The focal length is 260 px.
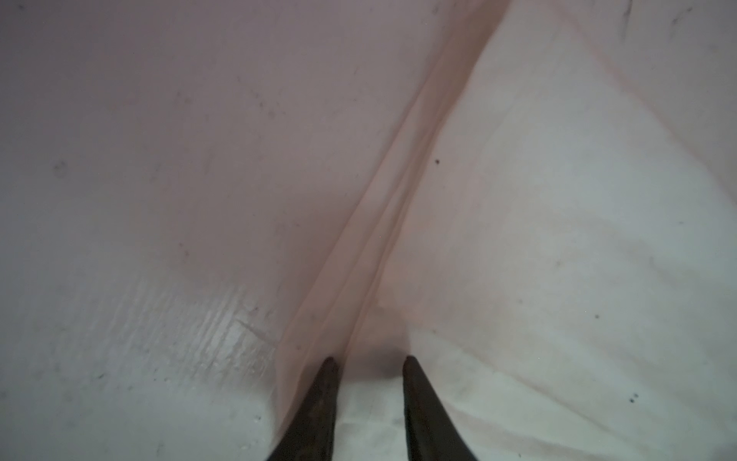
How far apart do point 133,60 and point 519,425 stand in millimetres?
191

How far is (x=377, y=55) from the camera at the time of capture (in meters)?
0.086

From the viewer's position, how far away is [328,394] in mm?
75

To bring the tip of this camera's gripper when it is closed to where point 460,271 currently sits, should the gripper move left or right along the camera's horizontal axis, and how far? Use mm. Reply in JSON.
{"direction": "right", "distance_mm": 37}

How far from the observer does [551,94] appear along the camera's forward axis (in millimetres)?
98

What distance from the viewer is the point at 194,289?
0.086 metres

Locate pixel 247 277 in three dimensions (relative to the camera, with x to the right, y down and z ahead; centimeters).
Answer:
(-4.3, 1.6, 8.9)

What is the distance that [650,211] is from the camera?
0.113m

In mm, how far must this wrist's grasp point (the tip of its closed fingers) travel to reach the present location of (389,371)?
13

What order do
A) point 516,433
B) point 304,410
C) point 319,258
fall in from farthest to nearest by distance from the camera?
1. point 516,433
2. point 319,258
3. point 304,410

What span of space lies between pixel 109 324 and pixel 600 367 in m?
0.195

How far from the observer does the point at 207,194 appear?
0.271 feet

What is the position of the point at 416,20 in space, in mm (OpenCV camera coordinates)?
(15, -65, 87)

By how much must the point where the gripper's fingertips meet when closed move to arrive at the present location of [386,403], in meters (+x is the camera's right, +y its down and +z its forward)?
(0.007, 0.017, 0.011)

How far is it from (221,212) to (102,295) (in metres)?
0.043

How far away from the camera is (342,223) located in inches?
3.63

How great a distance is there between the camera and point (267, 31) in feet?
0.262

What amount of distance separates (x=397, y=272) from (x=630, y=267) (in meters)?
0.106

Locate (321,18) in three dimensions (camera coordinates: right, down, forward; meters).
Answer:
(-0.016, -0.062, 0.082)

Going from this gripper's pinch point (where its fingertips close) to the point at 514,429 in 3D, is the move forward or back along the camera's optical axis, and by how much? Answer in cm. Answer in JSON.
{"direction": "forward", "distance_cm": 2.2}

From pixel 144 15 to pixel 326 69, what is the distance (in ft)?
0.172

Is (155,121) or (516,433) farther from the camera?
(516,433)

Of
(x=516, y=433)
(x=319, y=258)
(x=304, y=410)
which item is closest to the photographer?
(x=304, y=410)

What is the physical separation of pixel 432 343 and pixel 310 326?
0.049 metres

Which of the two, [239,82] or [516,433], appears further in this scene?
[516,433]

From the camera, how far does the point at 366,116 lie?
0.289 feet
